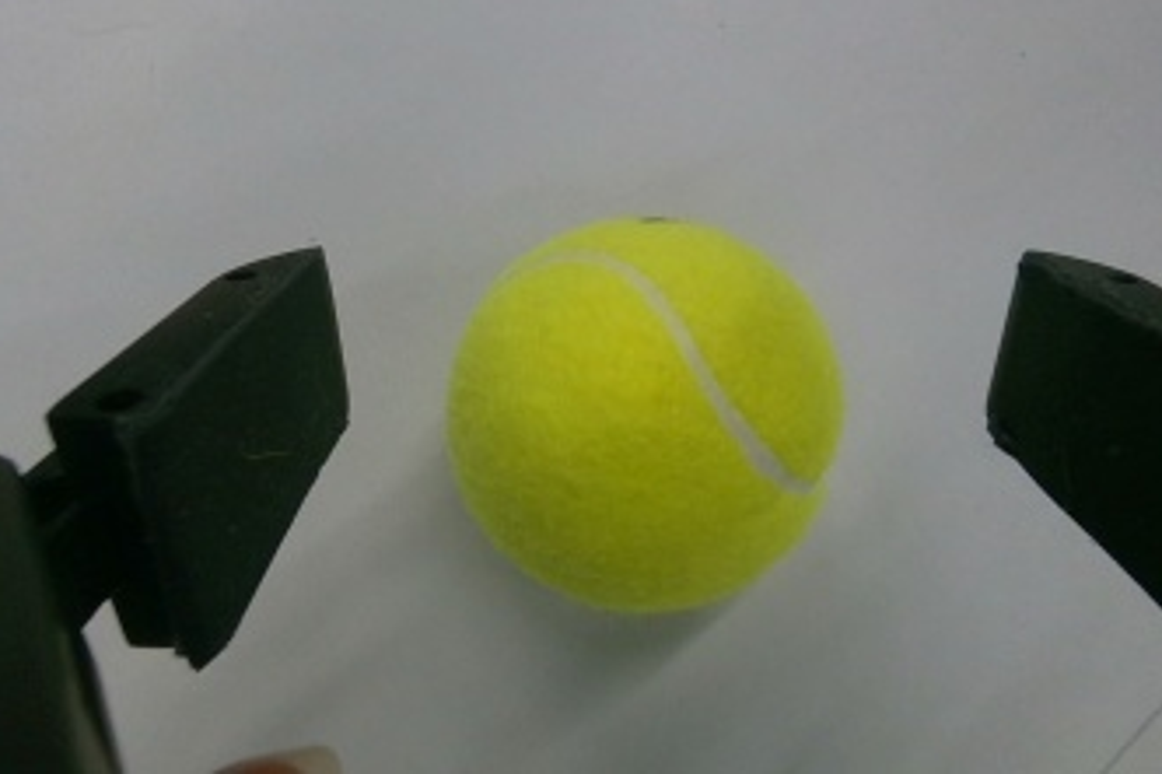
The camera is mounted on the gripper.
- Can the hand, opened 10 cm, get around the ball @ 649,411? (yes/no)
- yes
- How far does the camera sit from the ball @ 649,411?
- about 3.9 in
